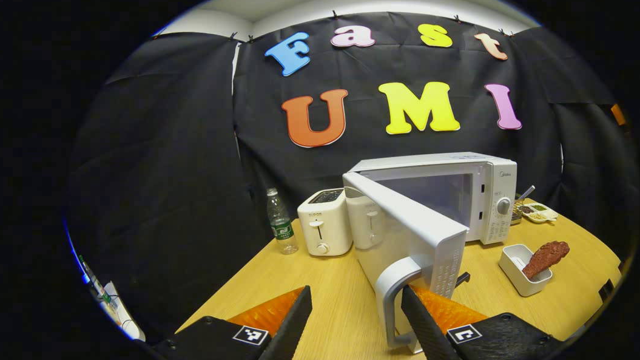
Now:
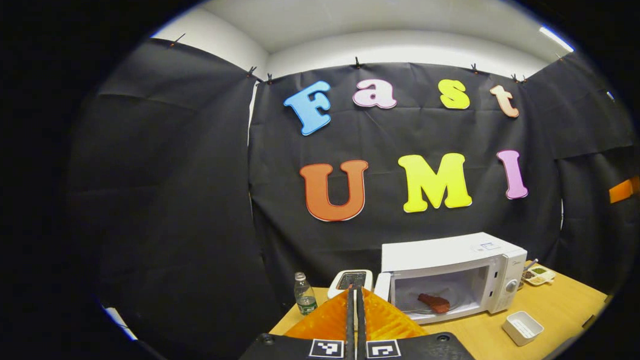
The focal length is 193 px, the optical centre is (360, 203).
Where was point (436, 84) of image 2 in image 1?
[416, 27]
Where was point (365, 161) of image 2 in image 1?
[344, 90]
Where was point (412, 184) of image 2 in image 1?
[394, 108]
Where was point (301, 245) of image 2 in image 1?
[286, 176]
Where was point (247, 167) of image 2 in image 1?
[233, 111]
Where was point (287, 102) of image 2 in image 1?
[268, 53]
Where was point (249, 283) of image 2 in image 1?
[239, 221]
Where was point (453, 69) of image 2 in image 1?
[434, 17]
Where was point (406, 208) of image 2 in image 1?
[388, 130]
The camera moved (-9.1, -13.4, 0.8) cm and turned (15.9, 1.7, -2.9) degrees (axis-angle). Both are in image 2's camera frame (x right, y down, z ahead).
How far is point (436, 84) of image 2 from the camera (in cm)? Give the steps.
In image 1: (416, 27)
Lens distortion: too large to triangulate
Estimated depth: about 84.5 cm
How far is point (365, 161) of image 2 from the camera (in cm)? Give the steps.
In image 1: (344, 90)
Lens distortion: too large to triangulate
Estimated depth: about 84.6 cm
